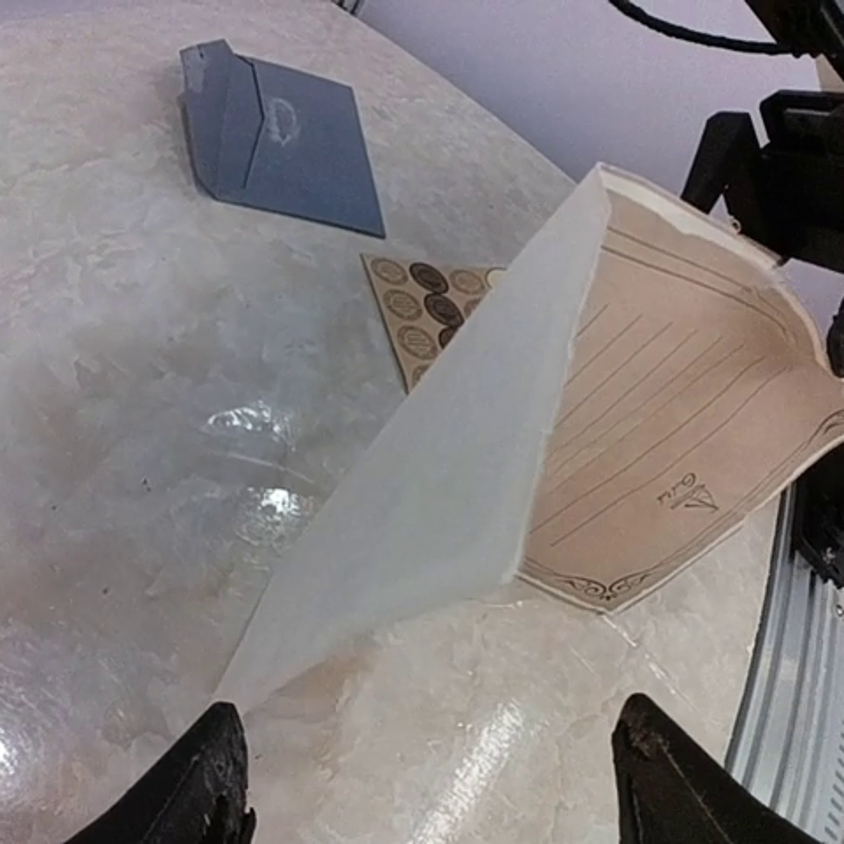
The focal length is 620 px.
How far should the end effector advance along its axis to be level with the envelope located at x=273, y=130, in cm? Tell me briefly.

38 cm ahead.

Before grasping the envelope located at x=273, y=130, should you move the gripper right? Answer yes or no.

No.

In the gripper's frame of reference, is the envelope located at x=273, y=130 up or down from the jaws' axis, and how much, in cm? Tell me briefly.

You need 10 cm up.

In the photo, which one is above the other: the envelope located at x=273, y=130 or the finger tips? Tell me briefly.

In the photo, the envelope located at x=273, y=130 is above the finger tips.

